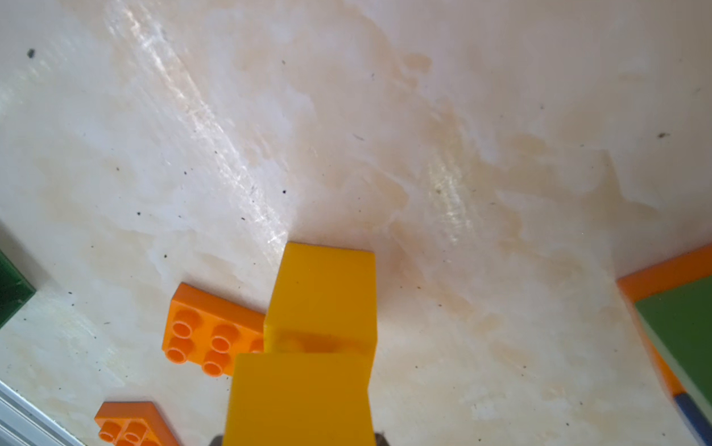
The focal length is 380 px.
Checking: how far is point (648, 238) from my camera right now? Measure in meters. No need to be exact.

0.14 meters

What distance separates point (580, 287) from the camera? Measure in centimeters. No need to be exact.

15 centimeters

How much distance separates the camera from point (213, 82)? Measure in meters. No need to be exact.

0.11 meters

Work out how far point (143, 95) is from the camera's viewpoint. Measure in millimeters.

110 millimeters

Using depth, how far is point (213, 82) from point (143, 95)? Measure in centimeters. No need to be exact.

2 centimeters

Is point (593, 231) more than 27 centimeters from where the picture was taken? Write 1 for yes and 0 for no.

0

